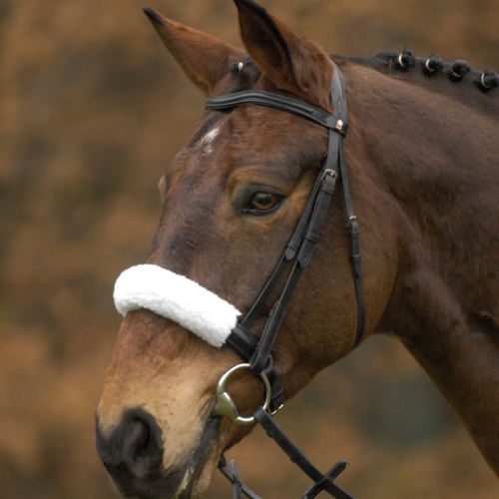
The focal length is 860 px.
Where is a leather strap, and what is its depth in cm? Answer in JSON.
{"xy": [275, 104], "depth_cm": 125.6}
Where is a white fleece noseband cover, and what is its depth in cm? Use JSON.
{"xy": [176, 301], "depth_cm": 115.0}
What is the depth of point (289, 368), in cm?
124.9
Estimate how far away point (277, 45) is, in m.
1.23
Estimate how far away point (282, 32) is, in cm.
121.7
